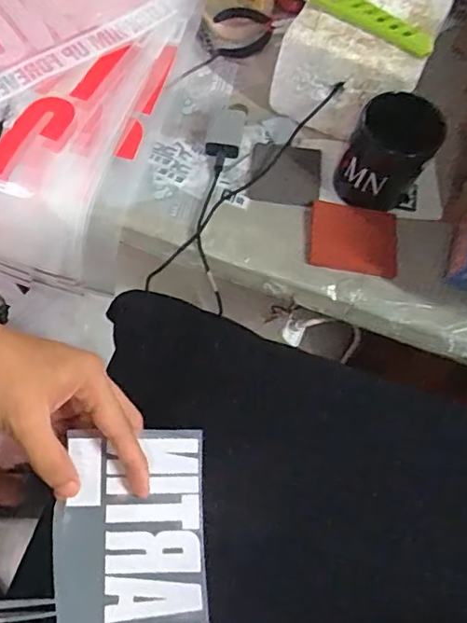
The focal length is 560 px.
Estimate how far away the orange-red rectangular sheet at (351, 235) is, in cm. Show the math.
Edge pixels: (306, 231), (397, 248)
Physical size ≈ 9.8 cm
Size in the image = sqrt((397 - 306)^2 + (248 - 231)^2) = 93 px
Distance from the camera = focal length * physical size / size in the image = 560 * 9.8 / 93 = 59.0 cm
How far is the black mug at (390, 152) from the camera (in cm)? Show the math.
Edge pixels: (417, 95), (365, 208)
Physical size ≈ 12.9 cm
Size in the image = sqrt((417 - 365)^2 + (208 - 95)^2) = 124 px
Distance from the camera = focal length * physical size / size in the image = 560 * 12.9 / 124 = 58.3 cm
